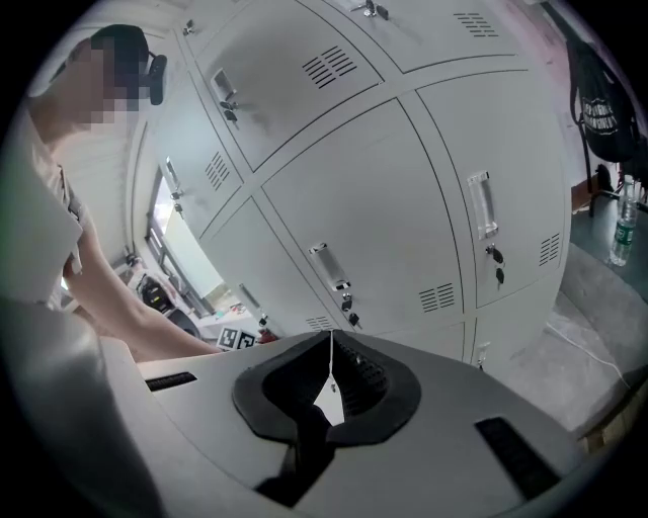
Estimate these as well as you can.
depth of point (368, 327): 339 millimeters
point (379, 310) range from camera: 306 millimeters
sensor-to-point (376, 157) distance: 185 millimeters
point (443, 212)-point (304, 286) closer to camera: point (443, 212)
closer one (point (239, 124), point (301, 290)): point (239, 124)
